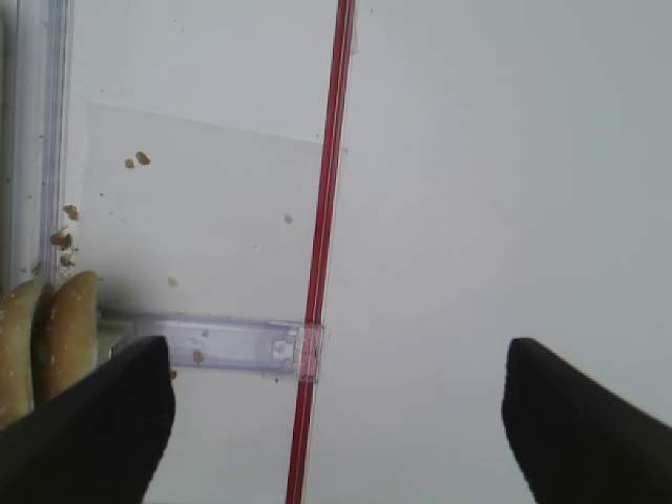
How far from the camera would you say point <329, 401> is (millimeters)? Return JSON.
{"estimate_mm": 343}
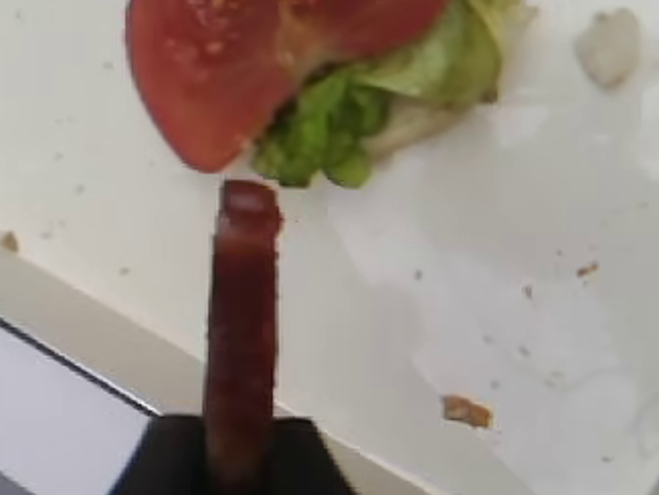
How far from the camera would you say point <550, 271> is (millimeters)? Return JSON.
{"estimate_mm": 255}
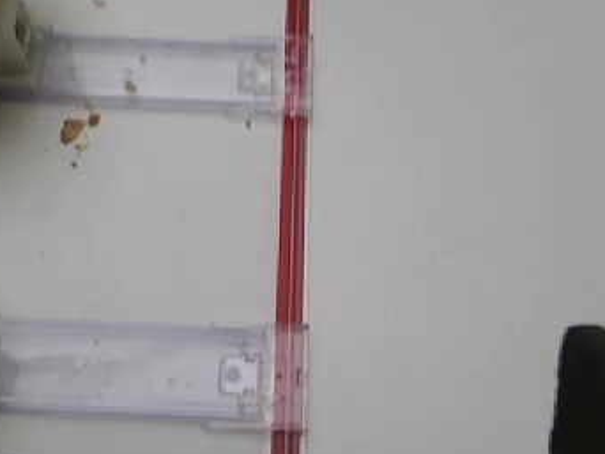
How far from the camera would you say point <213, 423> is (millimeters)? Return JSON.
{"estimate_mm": 318}
